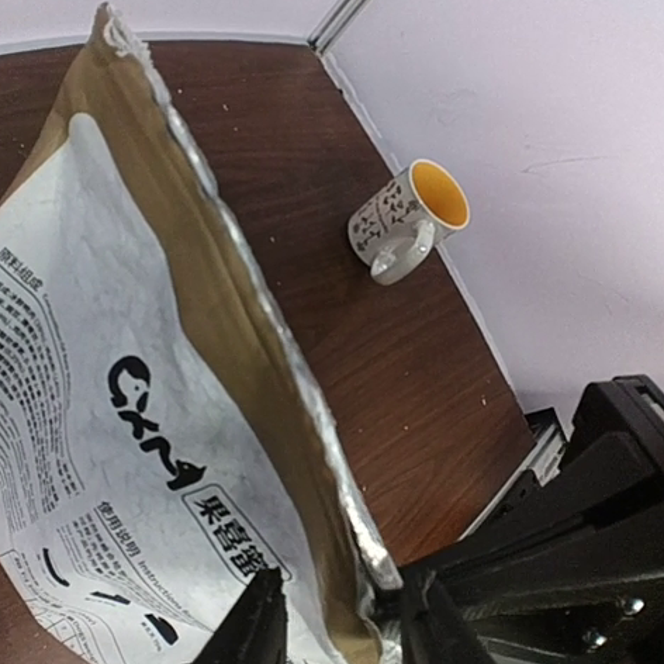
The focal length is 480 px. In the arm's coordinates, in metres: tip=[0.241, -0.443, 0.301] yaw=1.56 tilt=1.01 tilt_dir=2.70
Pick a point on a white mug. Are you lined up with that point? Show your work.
White mug: at (419, 207)
Spot straight below the gripper: (337, 590)
Gap right in the picture ≈ 0.194 m
Gap up in the picture ≈ 0.329 m
Picture right, in the arm's axes = (cos(yaw), sin(yaw)) = (cos(1.56), sin(1.56)) = (0.011, 1.000)
Picture up, in the arm's axes = (-sin(yaw), cos(yaw)) = (-1.000, 0.011)
Move = gap right × picture right + gap up × picture up = 0.194 × (0.011, 1.000) + 0.329 × (-1.000, 0.011) = (-0.327, 0.198) m
Target = tip + move = (0.241, -0.443) + (-0.327, 0.198) = (-0.086, -0.245) m
Distance to move = √((-0.327)² + 0.198²) = 0.382 m
Lined up (within 0.02 m)? 0.382 ≥ 0.02, so no
